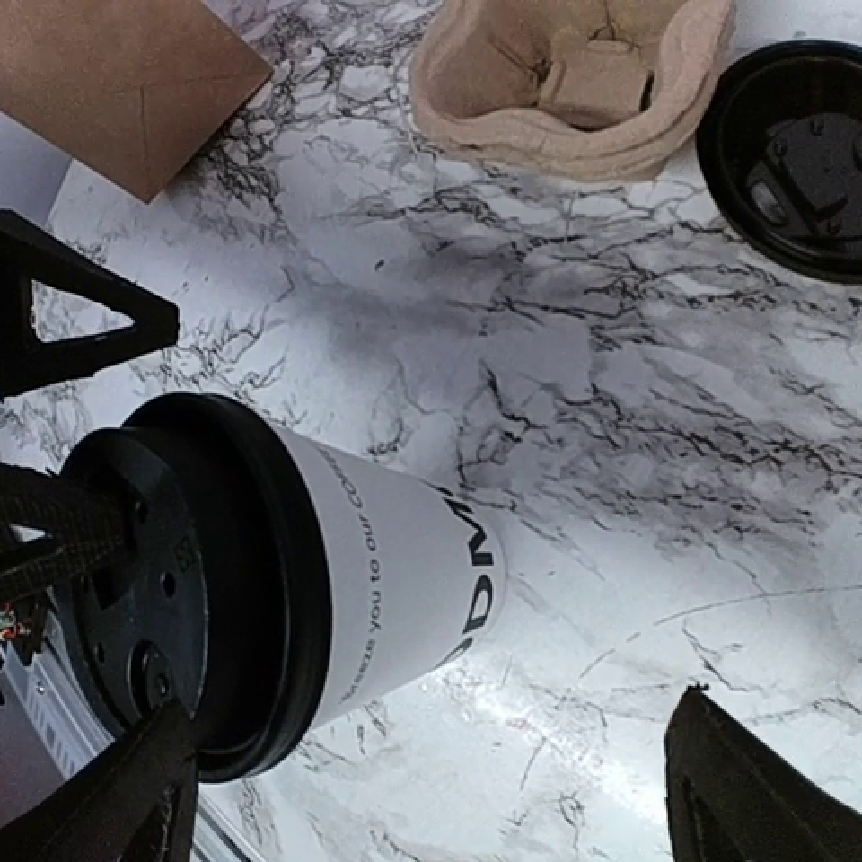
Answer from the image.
To point straight at the black lid at 832,160, the robot's hand shifts in its camera picture up.
I need to move sideways to line up with the brown paper bag at 126,85, and the move is 6.7 inches to the left.
Counting only the direction the gripper points, the brown paper bag at 126,85 is ahead of the jaw tips by 11.3 inches.
The gripper-frame vertical offset from the gripper line to the brown paper bag at 126,85 comes out to 5.4 inches up.
To grasp the black lid at 832,160, the jaws have to slide right.
The camera's distance to the black lid at 832,160 comes out to 6.4 inches.
